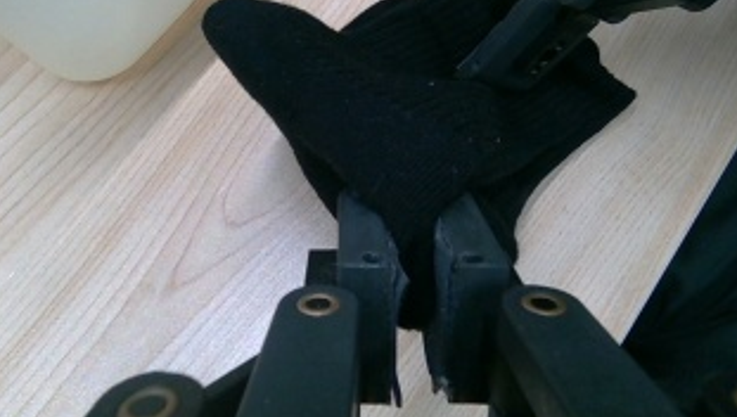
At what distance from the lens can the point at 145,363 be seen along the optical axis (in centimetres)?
16.8

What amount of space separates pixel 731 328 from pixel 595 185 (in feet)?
0.35

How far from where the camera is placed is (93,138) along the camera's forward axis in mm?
190

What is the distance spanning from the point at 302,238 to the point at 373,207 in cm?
8.9

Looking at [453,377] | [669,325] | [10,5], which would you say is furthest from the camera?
[669,325]

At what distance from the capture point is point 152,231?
180mm

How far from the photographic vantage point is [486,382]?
7.9 centimetres

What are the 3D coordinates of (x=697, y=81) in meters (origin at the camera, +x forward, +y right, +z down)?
(0.193, 0.122, -0.047)

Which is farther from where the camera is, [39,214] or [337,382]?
[39,214]

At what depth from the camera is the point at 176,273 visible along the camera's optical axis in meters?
0.18

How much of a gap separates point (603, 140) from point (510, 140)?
36 mm

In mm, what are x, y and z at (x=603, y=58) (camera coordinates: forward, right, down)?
(196, 89, -57)

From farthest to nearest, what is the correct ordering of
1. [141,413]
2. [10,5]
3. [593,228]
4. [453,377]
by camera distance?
1. [593,228]
2. [10,5]
3. [453,377]
4. [141,413]

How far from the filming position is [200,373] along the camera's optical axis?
167 mm

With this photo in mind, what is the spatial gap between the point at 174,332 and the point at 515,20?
146 millimetres

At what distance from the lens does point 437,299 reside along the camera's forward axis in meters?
0.09

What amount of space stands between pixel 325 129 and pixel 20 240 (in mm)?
145

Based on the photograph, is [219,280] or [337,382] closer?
[337,382]

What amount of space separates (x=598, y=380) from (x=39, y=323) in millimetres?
180

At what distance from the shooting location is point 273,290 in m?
0.17

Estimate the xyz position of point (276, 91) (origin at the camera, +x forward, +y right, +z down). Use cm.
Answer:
(9.8, -1.8, -2.3)

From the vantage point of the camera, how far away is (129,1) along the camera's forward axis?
0.17m

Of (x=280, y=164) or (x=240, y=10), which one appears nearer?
(x=240, y=10)
